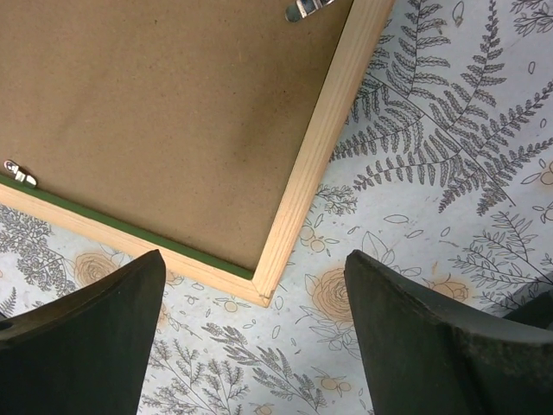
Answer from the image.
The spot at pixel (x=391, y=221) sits 20.6 centimetres from the camera.
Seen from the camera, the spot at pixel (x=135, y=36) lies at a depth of 17.6 centimetres.
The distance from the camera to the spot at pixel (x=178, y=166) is 20.1 centimetres.
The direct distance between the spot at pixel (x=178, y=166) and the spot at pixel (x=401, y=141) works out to 11.6 centimetres.
